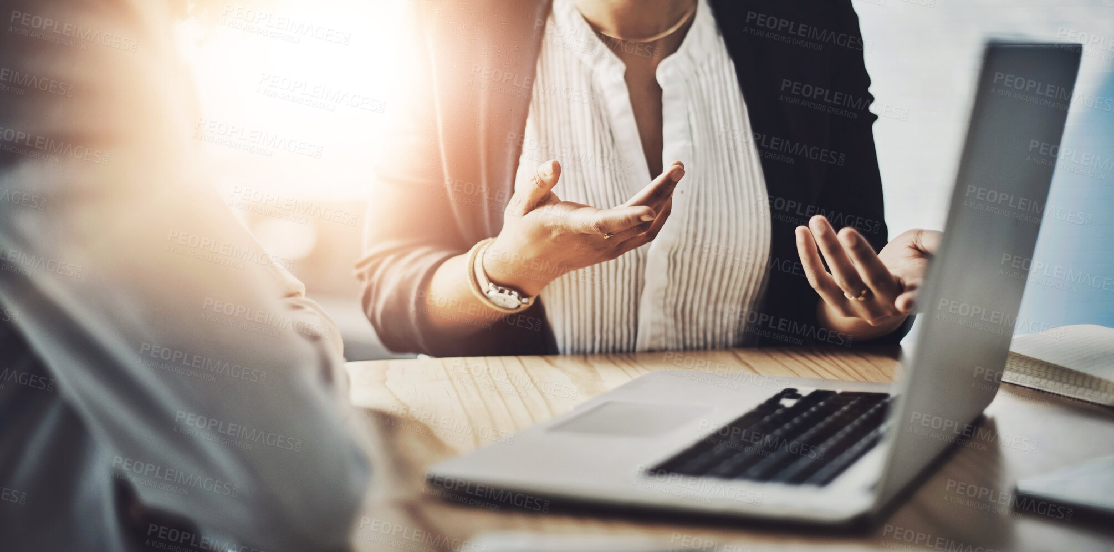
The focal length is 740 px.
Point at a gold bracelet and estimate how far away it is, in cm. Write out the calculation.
Pixel: (476, 279)
Edges: (473, 246), (504, 313)
Size in pixels = √((504 − 473)² + (313 − 246)²) = 74 px
Physical size ≈ 6.4 cm
Depth = focal length × physical size ÷ size in pixels = 740 × 6.4 ÷ 74 = 64.0 cm
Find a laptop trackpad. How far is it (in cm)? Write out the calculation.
Pixel: (630, 419)
Edges: (549, 428), (710, 409)
Size in pixels = √((710 − 549)² + (428 − 409)²) = 162 px
Physical size ≈ 8.5 cm
Depth = focal length × physical size ÷ size in pixels = 740 × 8.5 ÷ 162 = 38.8 cm
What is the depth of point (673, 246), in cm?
70.2
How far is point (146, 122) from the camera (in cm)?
41.5
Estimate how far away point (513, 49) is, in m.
0.693
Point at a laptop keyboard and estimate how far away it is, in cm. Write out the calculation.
Pixel: (789, 438)
Edges: (650, 472), (884, 416)
Size in pixels = √((884 − 650)² + (472 − 416)²) = 241 px
Physical size ≈ 11.2 cm
Depth = focal length × physical size ÷ size in pixels = 740 × 11.2 ÷ 241 = 34.4 cm
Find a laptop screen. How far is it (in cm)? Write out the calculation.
Pixel: (982, 256)
Edges: (889, 496), (1043, 45)
Size in pixels = √((1043 − 889)² + (496 − 45)²) = 477 px
Physical size ≈ 20.9 cm
Depth = focal length × physical size ÷ size in pixels = 740 × 20.9 ÷ 477 = 32.4 cm
